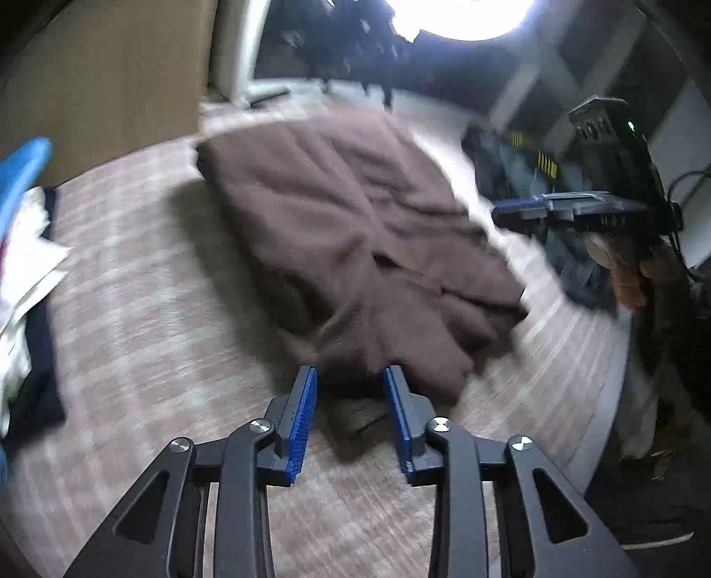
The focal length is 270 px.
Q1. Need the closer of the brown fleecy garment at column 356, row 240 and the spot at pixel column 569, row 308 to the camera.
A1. the brown fleecy garment at column 356, row 240

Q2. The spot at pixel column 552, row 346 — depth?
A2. 279 millimetres

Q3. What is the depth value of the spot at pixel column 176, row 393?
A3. 135 millimetres

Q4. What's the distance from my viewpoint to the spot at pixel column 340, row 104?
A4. 447 millimetres

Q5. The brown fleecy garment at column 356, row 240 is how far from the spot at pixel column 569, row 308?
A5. 375 millimetres

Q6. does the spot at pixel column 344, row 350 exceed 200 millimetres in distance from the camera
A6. no

